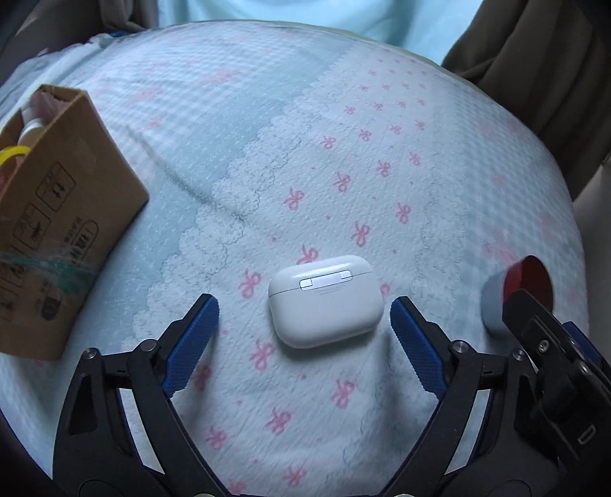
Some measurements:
Tell me how far into the scene the point at 374,233 sits, measured from the camera.
Answer:
Maybe 0.144 meters.
Which is further into the scene, the point at 183,189 or the point at 207,375?
Answer:
I think the point at 183,189.
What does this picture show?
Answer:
A black gripper with blue finger pads is positioned around a small white case on a patterned cloth, with a cardboard box off to the left.
Estimate depth: the white earbud case seen at 324,301.
Answer:
It's 0.107 meters away.
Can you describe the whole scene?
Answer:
A small white earbud case lies on a bed-like surface or table covered with a pale blue and white cloth printed with pink bows and lace patterns. A black gripper with blue pads reaches in from the bottom, with its fingers on either side of the case. A cardboard box holding some items is on the left, and a round object with a dark red inside or top is on the right.
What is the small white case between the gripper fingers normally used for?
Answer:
Storing and charging wireless earbuds
Of the point at 421,119 and the point at 176,344, which lies nearer to the camera?
Answer:
Going with the point at 176,344.
